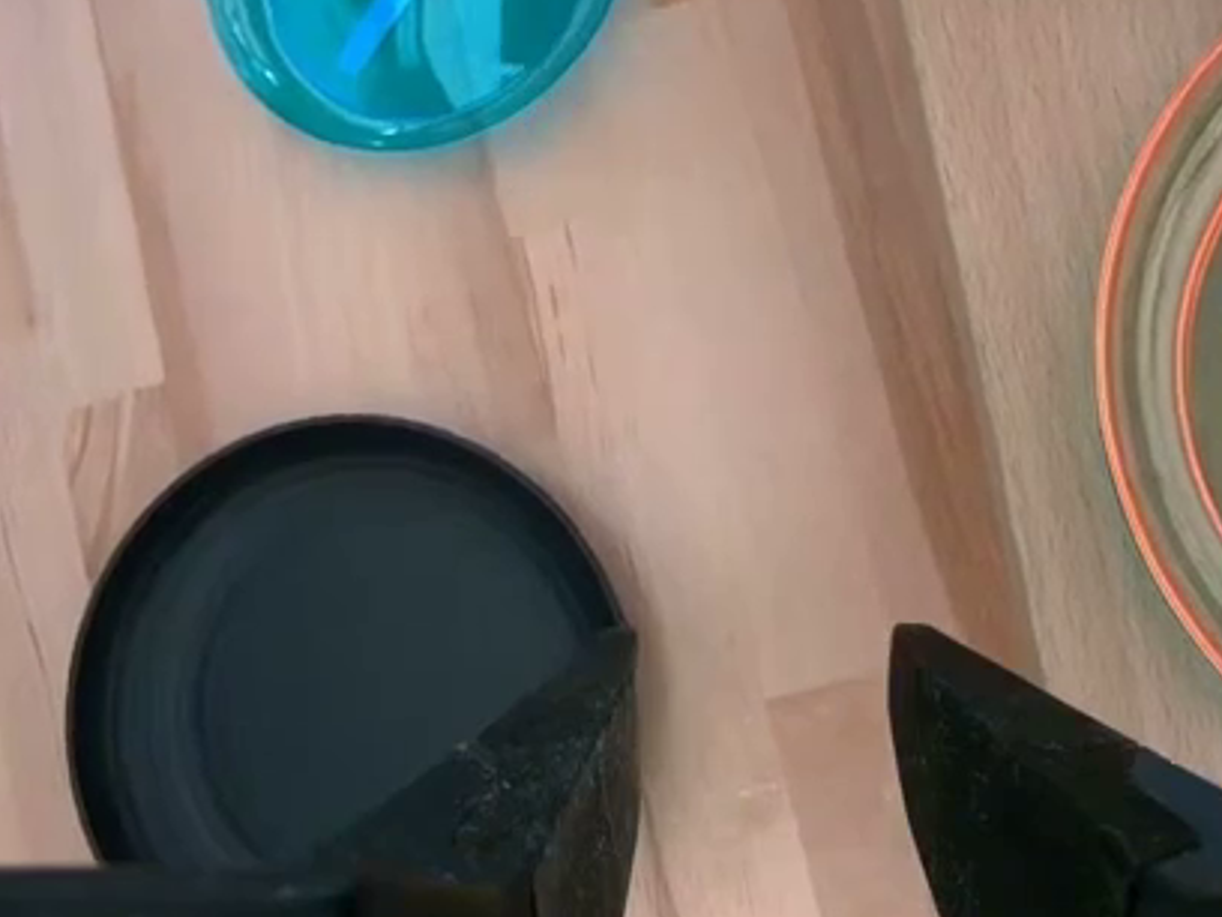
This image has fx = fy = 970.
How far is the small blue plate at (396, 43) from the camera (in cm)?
35.4
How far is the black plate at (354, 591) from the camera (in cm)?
33.8
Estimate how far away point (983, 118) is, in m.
0.178
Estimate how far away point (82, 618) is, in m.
0.331
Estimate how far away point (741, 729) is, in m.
0.322
